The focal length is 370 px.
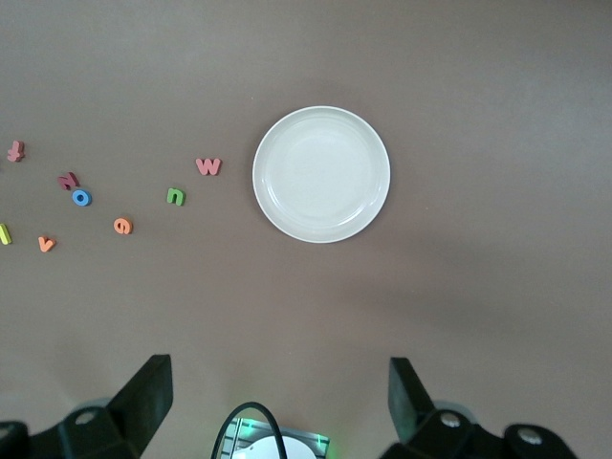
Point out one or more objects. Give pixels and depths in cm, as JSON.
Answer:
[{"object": "beige plate", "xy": [321, 173], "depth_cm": 55.5}]

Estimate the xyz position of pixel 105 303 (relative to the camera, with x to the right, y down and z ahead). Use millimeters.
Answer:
(-350, 125, 634)

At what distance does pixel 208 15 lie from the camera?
0.503m

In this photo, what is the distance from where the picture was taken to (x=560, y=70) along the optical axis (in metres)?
0.507

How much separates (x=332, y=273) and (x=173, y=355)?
1.060ft

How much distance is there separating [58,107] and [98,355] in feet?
1.396

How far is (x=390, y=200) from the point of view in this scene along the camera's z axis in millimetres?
566

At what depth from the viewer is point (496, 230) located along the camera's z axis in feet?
1.881

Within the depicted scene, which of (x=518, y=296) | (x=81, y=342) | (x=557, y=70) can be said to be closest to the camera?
(x=557, y=70)

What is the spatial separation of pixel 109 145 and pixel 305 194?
12.07 inches

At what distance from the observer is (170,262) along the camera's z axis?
0.609 metres

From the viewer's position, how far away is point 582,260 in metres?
0.581

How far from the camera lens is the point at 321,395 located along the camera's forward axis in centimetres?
66.8

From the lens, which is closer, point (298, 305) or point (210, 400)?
point (298, 305)

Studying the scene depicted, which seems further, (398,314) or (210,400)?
(210,400)

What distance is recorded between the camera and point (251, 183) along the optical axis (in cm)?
56.7

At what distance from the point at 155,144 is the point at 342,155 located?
0.925ft

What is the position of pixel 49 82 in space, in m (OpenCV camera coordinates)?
(-0.378, -0.217, 0.535)
